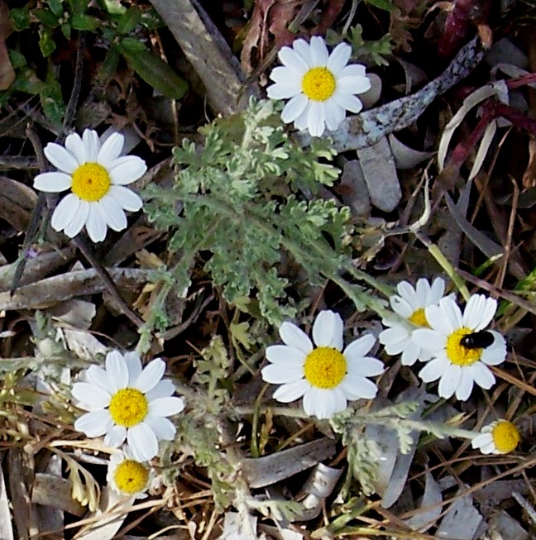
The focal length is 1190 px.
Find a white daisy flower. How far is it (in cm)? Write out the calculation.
Location: (322, 366)
Endpoints: (266, 357), (381, 372)
Size in the image = √((381 − 266)² + (372 − 357)²) = 116 px
Actual size ≈ 2.8 cm
Depth = focal length × actual size ÷ size in the image = 1190 × 2.8 ÷ 116 = 28.7 cm
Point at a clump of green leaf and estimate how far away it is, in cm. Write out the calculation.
Location: (252, 209)
Endpoints: (201, 130), (294, 313)
Size in the image = √((294 − 201)² + (313 − 130)²) = 205 px
Actual size ≈ 5.2 cm
Depth = focal length × actual size ÷ size in the image = 1190 × 5.2 ÷ 205 = 30.2 cm
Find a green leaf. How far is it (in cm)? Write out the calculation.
Location: (156, 73)
Endpoints: (122, 42), (184, 94)
Size in the image = √((184 − 122)² + (94 − 42)²) = 81 px
Actual size ≈ 2.2 cm
Depth = focal length × actual size ÷ size in the image = 1190 × 2.2 ÷ 81 = 32.3 cm
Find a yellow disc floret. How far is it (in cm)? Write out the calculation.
Location: (325, 367)
Endpoints: (305, 377), (344, 358)
Size in the image = √((344 − 305)² + (377 − 358)²) = 43 px
Actual size ≈ 1.0 cm
Depth = focal length × actual size ÷ size in the image = 1190 × 1.0 ÷ 43 = 27.7 cm
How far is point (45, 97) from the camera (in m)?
0.329
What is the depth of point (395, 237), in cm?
33.9
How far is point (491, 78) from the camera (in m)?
0.335
